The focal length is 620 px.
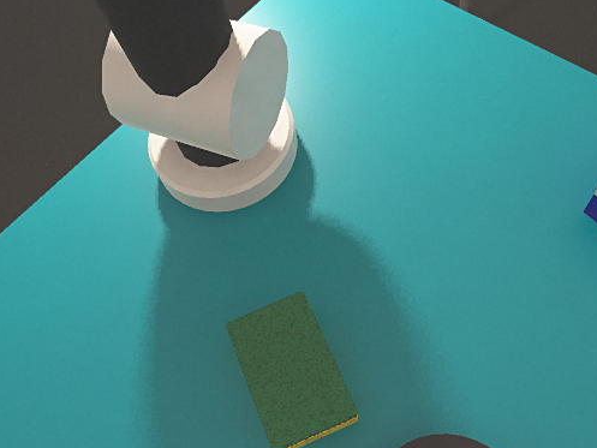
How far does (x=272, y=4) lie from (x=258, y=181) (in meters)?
0.251

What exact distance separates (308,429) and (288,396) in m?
0.027

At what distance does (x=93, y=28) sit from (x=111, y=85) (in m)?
1.646

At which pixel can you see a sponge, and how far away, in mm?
(291, 374), 471 mm

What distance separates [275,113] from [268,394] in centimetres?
23.5

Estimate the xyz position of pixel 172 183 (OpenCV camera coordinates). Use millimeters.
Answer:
(-115, -37, 554)

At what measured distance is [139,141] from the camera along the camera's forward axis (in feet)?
2.042

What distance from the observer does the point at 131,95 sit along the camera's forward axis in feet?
1.562

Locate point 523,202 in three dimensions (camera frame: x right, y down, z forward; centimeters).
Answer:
(19.3, -1.9, 54.2)

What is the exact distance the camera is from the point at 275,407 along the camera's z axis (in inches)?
18.18

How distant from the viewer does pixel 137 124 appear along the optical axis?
50.5cm

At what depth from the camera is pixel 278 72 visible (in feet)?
1.676

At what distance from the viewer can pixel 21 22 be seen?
79.07 inches

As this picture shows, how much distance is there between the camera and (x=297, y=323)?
1.603 ft

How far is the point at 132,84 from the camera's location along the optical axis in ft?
1.548
